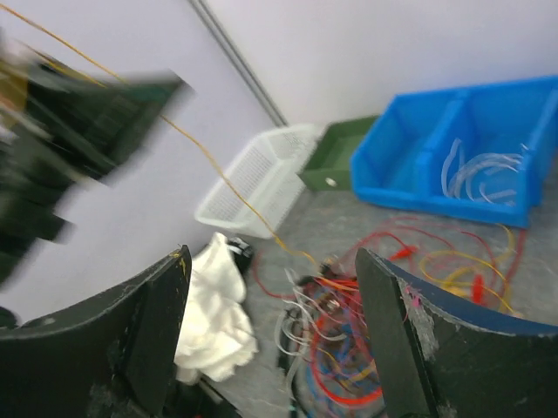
**Question:** The spot at pixel x=164, y=326 further away than the spot at pixel x=200, y=367? Reply YES or NO.
**Answer:** NO.

**Question:** I need to know if the spot at pixel x=284, y=297 is closer than 100 centimetres to the camera. Reply YES or NO.
**Answer:** YES.

**Question:** Work out how far the spot at pixel x=384, y=337 is from the camera's viewpoint. [cm] A rough figure will do. Tell me briefly.
**Answer:** 11 centimetres.

**Question:** What's the distance from my viewpoint to the spot at pixel x=125, y=382? [cm] A rough figure will do. Tell me briefly.
**Answer:** Maybe 8 centimetres.

**Question:** In this picture, how far from the camera is the spot at pixel x=318, y=259? [cm] A rough figure will do. Tell me briefly.
**Answer:** Somewhere near 71 centimetres.

**Question:** From where this photo was taken, how far away is the spot at pixel x=271, y=151? [cm] A rough figure will do. Tell me briefly.
**Answer:** Somewhere near 106 centimetres.

